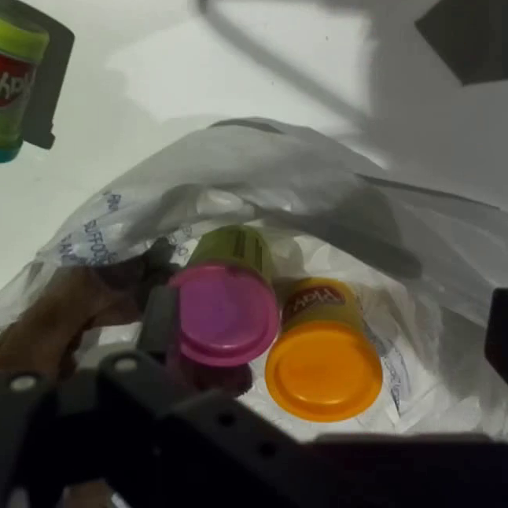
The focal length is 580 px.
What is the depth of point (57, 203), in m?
0.290
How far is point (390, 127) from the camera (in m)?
0.253
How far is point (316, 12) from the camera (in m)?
0.235
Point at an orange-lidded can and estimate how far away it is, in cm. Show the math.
Position in the image: (324, 367)
Endpoints: (310, 420), (349, 288)
Apparent span = sqrt((349 - 310)**2 + (420 - 288)**2) = 138 px
Actual span ~ 6.4 cm
Depth = focal length * actual span / apparent span = 580 * 6.4 / 138 = 26.9 cm
